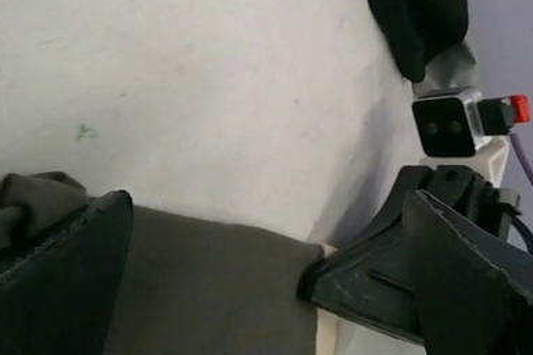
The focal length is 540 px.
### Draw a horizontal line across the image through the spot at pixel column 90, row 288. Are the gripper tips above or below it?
above

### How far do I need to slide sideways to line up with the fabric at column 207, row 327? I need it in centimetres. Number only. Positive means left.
2.4

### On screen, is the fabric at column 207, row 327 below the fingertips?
yes

